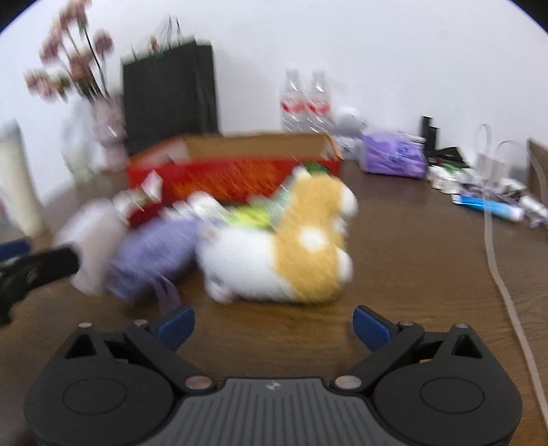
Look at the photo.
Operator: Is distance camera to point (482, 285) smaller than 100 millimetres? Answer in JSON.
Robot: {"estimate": false}
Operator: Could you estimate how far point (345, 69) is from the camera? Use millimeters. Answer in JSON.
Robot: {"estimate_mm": 523}
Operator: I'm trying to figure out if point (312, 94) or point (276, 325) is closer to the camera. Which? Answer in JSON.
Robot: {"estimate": "point (276, 325)"}
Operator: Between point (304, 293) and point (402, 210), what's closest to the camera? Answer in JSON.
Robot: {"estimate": "point (304, 293)"}
